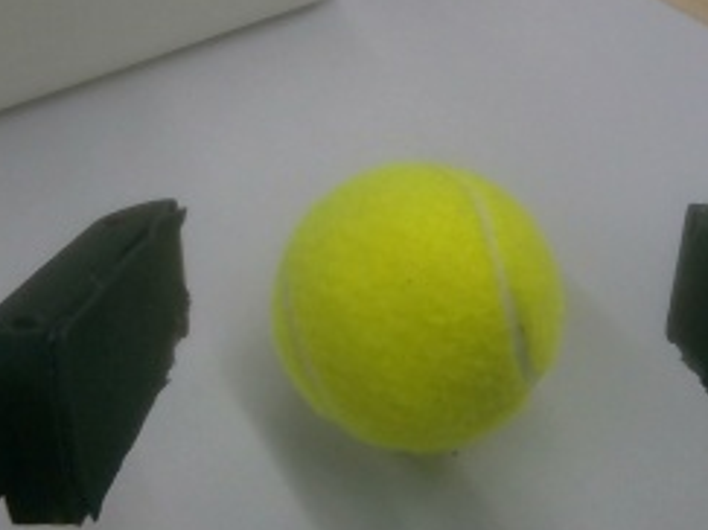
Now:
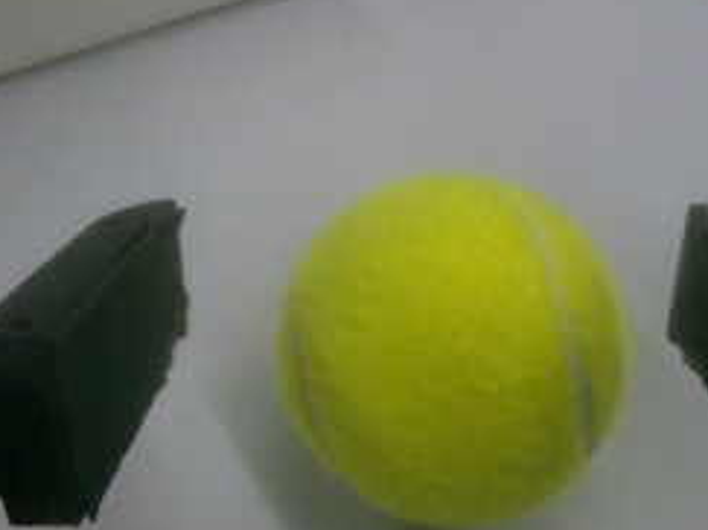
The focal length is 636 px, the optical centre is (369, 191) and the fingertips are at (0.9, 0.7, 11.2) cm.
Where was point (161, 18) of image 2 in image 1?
[169, 46]
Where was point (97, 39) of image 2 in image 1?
[112, 66]
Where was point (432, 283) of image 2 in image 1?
[392, 243]
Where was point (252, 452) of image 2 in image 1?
[255, 410]
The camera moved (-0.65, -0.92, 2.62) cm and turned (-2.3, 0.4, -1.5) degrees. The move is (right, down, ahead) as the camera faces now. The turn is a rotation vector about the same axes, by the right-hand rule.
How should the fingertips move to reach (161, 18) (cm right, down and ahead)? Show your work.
Match in image 1: (169, 46)
Lens distortion: small
Without the rotation = (169, 46) rotated by (2.3, -0.4, 1.5) degrees = (166, 13)
Disparity in x = 166 - 161 = 5 px, too small to triangulate
Depth by eye ≈ 22.9 cm
Right of the camera = (x - centre x) * depth / focal length = (161 - 369) * 22.9 / 636 = -7.5 cm
Down from the camera = (y - centre y) * depth / focal length = (18 - 191) * 22.9 / 636 = -6.2 cm
Offset = (right, down, depth) - fingertips = (-7.5, -6.2, 22.9) - (0.9, 0.7, 11.2) = (-8.4, -6.9, 11.7) cm
Between the fingers? no
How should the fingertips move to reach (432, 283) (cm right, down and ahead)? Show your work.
Match in image 1: (392, 243)
Lens distortion: small
Without the rotation = (392, 243) rotated by (2.3, -0.4, 1.5) degrees = (386, 218)
Disparity in y = 218 - 283 = -65 px
Pixels from centre = 218 - 191 = 27 px
Depth = (focal length * move down - pixels from centre * move ahead) / disparity = (636 * (-0.92) - 27 * 2.62) / (-65) = (-585.12 - 70.74) / (-65) = -655.86 / (-65) = 10.1 cm
Right of the camera = (x - centre x) * depth / focal length = (432 - 369) * 10.1 / 636 = 1.0 cm
Down from the camera = (y - centre y) * depth / focal length = (283 - 191) * 10.1 / 636 = 1.5 cm
Offset = (right, down, depth) - fingertips = (1.0, 1.5, 10.1) - (0.9, 0.7, 11.2) = (0.1, 0.8, -1.1) cm
Between the fingers? yes
